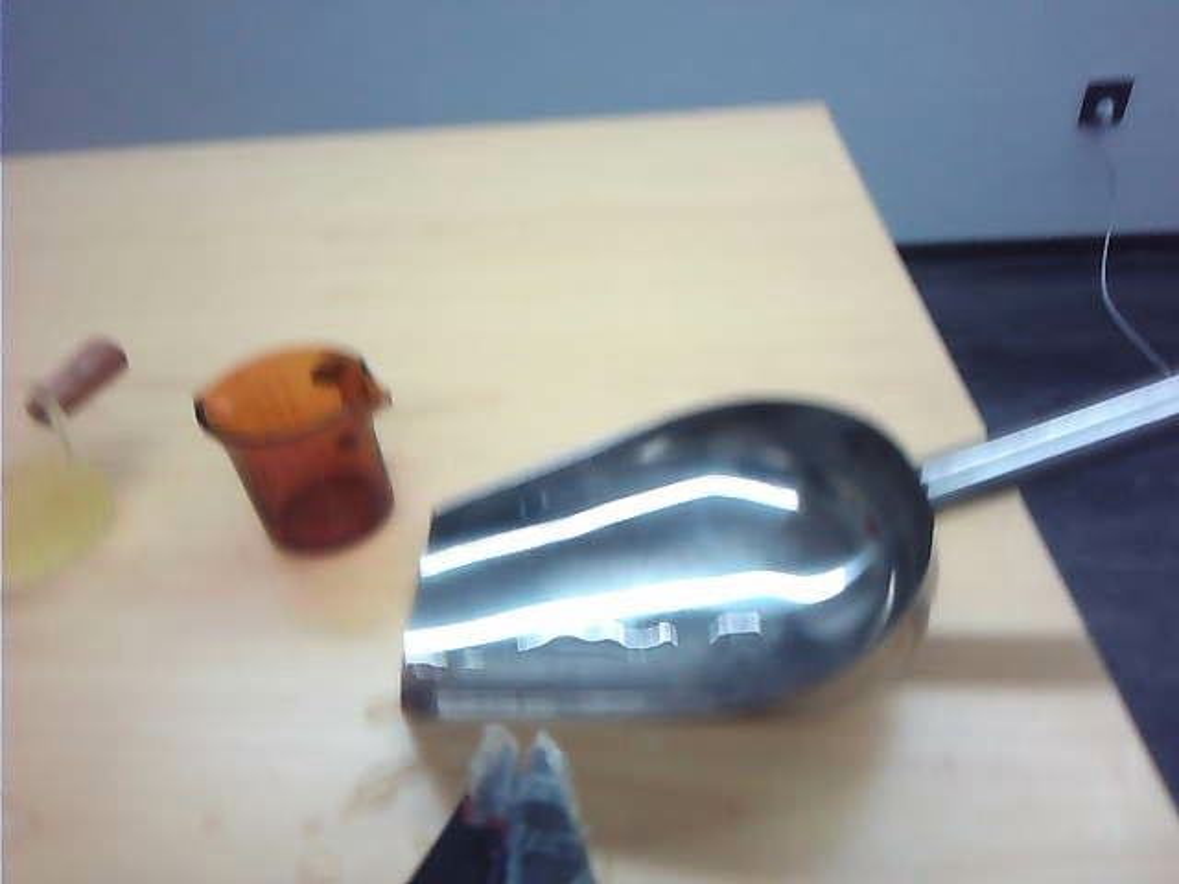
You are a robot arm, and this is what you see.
What's the minimum gripper opening that fits around the measuring cup at x=304, y=507? No need to be exact. Reply in plain English.
Measured across, the measuring cup at x=304, y=507 comes to 58 millimeters.

What depth does the camera see the measuring cup at x=304, y=507 at? No need to be exact. Reply in plain English.
The camera depth at the measuring cup at x=304, y=507 is 300 millimeters.

